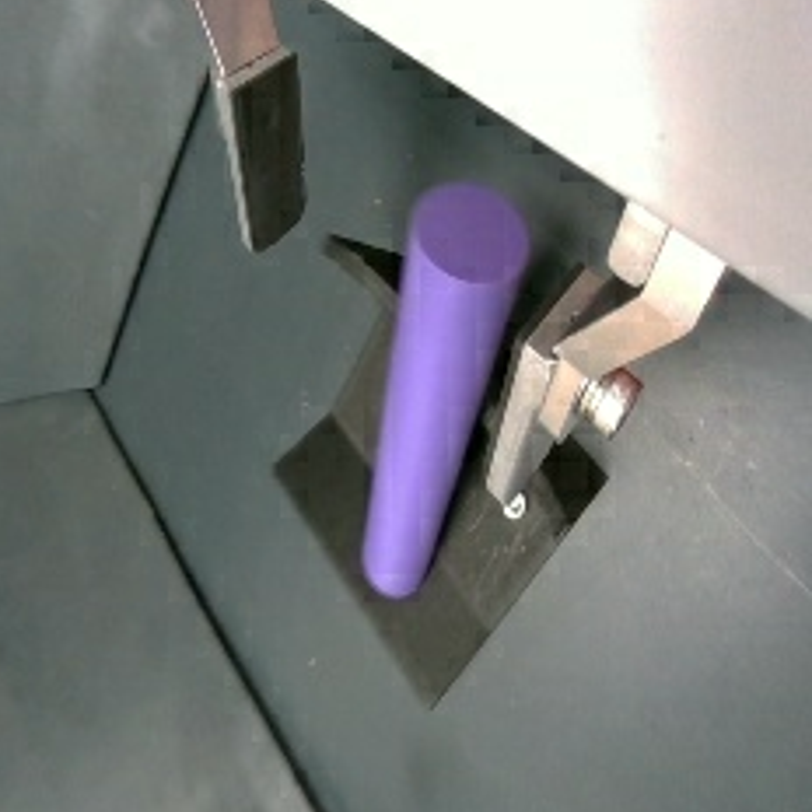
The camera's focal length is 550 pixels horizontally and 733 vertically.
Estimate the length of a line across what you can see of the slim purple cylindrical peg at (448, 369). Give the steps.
Real size ~ 14.7 cm
Opposite edges: (415, 589), (476, 188)
Size in pixels = sqrt((476 - 415)**2 + (589 - 188)**2) = 406 px
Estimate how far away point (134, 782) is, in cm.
33.5
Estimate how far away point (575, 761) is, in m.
0.250
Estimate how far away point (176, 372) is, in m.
0.379
